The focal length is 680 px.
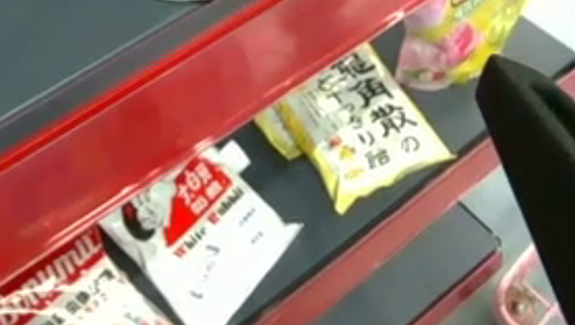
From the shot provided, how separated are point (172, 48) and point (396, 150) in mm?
479

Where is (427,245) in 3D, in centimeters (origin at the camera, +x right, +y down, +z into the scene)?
(20.2, 12.2, 107.3)

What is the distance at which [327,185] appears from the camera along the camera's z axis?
2.189 feet

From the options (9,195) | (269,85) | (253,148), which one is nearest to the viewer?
(9,195)

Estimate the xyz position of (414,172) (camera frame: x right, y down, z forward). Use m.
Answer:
(0.119, 0.009, 0.687)

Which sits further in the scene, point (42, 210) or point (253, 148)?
point (253, 148)

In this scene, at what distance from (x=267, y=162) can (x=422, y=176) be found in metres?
0.15

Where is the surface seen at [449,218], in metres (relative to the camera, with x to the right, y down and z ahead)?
(0.241, 0.084, 1.101)

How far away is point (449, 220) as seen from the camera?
1.10 metres

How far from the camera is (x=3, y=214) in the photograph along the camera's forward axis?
206 millimetres

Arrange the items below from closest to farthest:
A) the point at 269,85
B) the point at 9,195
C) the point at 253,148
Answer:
the point at 9,195 → the point at 269,85 → the point at 253,148

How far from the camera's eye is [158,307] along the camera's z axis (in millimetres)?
593

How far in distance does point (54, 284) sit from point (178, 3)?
0.40 meters

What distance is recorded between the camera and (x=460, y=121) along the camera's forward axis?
72.6 centimetres

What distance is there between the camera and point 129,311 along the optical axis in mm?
574

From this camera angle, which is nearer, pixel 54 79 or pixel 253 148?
pixel 54 79

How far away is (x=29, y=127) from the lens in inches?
8.05

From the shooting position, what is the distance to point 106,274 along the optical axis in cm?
57.2

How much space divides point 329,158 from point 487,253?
1.633ft

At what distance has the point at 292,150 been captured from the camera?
2.257 feet

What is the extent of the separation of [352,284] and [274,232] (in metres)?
0.10

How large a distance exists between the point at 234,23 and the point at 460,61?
516 mm
